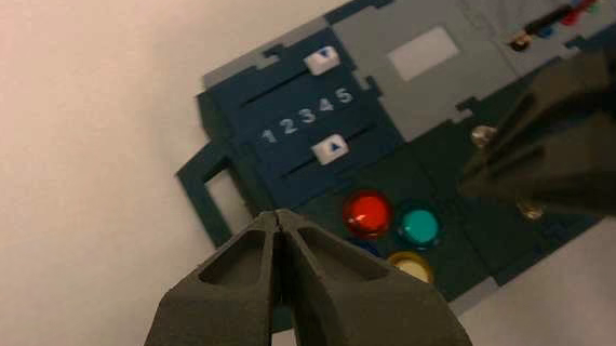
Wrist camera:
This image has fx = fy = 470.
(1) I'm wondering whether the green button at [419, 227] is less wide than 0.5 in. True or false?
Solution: False.
